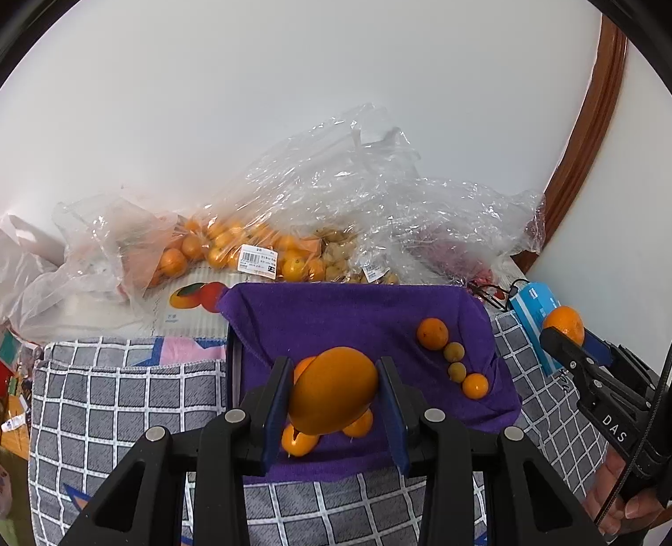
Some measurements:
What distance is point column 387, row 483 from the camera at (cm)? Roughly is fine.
roughly 20 cm

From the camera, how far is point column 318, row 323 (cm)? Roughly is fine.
roughly 32 cm

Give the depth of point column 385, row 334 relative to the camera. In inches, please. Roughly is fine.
roughly 13 in

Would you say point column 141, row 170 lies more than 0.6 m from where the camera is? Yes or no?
no

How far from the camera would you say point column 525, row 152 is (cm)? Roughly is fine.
roughly 42 cm

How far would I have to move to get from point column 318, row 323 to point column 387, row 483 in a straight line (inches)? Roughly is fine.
roughly 8 in

